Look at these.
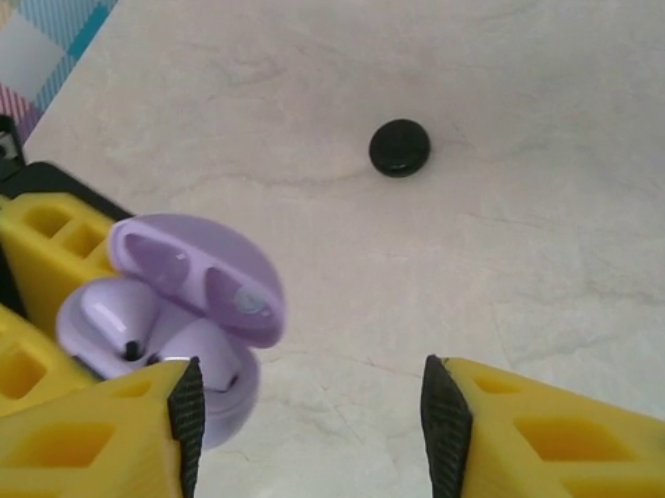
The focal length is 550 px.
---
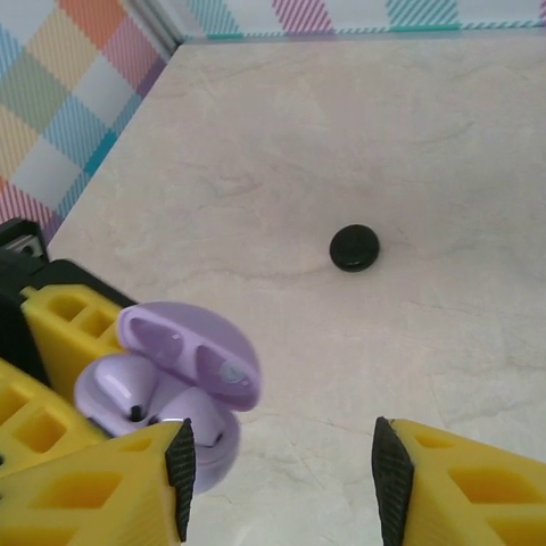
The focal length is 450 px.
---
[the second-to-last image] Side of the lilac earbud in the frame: left.
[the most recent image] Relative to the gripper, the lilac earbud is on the left.
